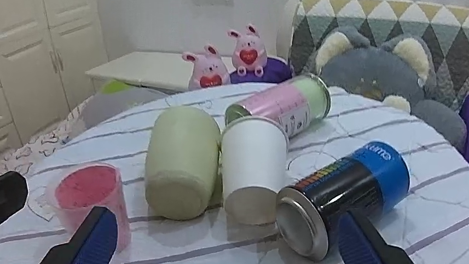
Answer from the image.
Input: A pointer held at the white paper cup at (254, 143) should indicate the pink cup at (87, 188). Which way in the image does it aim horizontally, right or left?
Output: left
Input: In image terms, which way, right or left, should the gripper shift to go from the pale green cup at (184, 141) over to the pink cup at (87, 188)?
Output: left
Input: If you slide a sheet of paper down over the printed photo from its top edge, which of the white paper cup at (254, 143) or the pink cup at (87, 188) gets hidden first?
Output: the white paper cup
